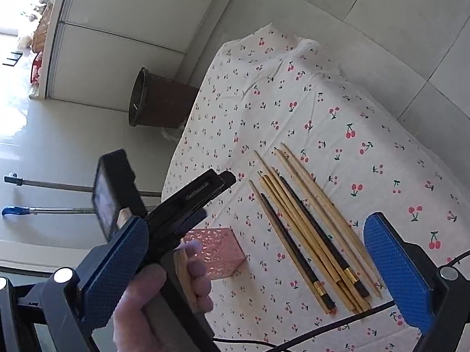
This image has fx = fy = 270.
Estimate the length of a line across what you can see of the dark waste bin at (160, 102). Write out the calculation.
Actual size ≈ 21.1 cm
Edge pixels: (152, 125), (169, 79)
Apparent size = √((169 − 152)² + (125 − 79)²) = 49 px
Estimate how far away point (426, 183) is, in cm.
22.1
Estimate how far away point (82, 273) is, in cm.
6.8
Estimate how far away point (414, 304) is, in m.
0.07
